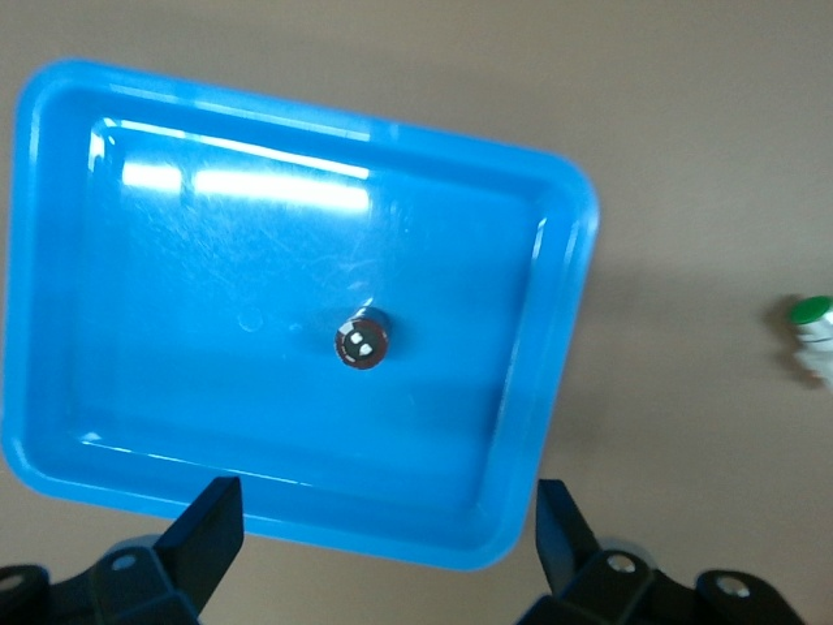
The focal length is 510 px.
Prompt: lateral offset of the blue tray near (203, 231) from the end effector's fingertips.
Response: Left 12.7 centimeters

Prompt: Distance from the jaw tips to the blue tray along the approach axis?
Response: 16.3 centimeters

